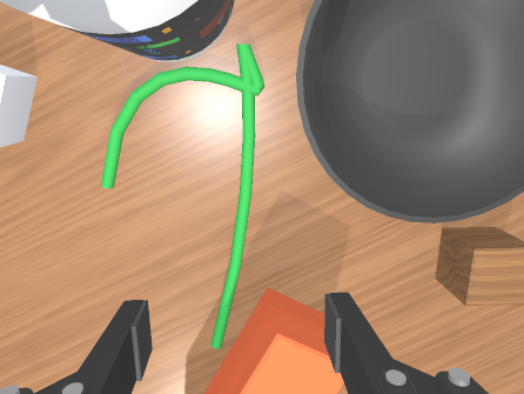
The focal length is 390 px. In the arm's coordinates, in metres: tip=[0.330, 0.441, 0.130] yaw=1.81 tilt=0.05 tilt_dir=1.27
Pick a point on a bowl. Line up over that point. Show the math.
Bowl: pixel (447, 84)
Where the gripper would land: (231, 229)
Error right in the picture: about 0.119 m
Error up in the picture: about 0.080 m
Picture right, in the arm's axes = (cos(yaw), sin(yaw)) = (cos(1.81), sin(1.81)) = (-0.237, 0.972)
Picture up, in the arm's axes = (-sin(yaw), cos(yaw)) = (-0.972, -0.237)
Move = error right * picture right + error up * picture up = 0.119 * (-0.237, 0.972) + 0.080 * (-0.972, -0.237) = (-0.106, 0.097) m
Target = tip + move = (0.330, 0.441) + (-0.106, 0.097) = (0.224, 0.538) m
Distance to move = sqrt((-0.106)^2 + 0.097^2) = 0.144 m
Lined up before the move (within 0.02 m)? 0.144 >= 0.02, so no
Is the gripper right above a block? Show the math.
Block: pixel (484, 266)
Where the gripper would land: (231, 229)
Error right in the picture: about 0.133 m
Error up in the picture: about -0.014 m
Picture right, in the arm's axes = (cos(yaw), sin(yaw)) = (cos(1.81), sin(1.81)) = (-0.237, 0.972)
Picture up, in the arm's axes = (-sin(yaw), cos(yaw)) = (-0.972, -0.237)
Move = error right * picture right + error up * picture up = 0.133 * (-0.237, 0.972) + (-0.014) * (-0.972, -0.237) = (-0.018, 0.133) m
Target = tip + move = (0.330, 0.441) + (-0.018, 0.133) = (0.312, 0.574) m
Distance to move = sqrt((-0.018)^2 + 0.133^2) = 0.134 m
Lined up (within 0.02 m)? 0.134 >= 0.02, so no
